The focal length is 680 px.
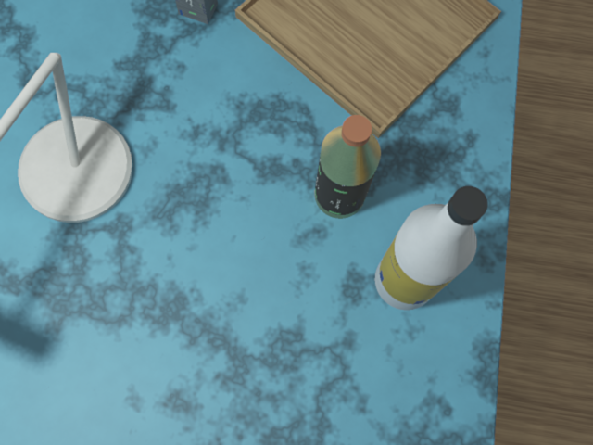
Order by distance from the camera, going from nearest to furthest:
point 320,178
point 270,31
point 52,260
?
point 320,178, point 52,260, point 270,31

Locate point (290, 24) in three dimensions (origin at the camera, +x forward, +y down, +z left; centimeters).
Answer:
(95.6, -27.7, 0.8)

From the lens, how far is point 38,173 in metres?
0.865

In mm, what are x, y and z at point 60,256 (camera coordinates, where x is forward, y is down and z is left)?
(853, 42, 294)

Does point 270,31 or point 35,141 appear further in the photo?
point 270,31

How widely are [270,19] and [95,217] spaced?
364mm

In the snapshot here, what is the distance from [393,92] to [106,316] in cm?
47.6

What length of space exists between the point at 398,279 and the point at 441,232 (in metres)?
0.133

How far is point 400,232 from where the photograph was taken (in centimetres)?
68.3

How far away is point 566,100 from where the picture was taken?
1.652 m

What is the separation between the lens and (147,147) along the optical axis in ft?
2.948

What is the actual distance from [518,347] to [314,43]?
2.842 ft

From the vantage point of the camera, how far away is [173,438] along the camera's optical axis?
79.3 centimetres

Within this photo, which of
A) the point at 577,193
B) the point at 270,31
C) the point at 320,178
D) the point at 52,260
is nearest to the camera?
the point at 320,178

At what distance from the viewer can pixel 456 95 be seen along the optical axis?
934 millimetres

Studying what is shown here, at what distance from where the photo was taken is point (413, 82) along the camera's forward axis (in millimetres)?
934

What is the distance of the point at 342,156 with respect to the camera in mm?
723

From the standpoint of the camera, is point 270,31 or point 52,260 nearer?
point 52,260

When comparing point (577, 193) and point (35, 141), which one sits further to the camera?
point (577, 193)

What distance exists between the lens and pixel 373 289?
85.1 cm

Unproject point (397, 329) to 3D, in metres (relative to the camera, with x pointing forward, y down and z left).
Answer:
(0.837, 0.131, -0.124)

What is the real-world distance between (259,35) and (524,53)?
0.975m

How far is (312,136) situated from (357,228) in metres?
0.139
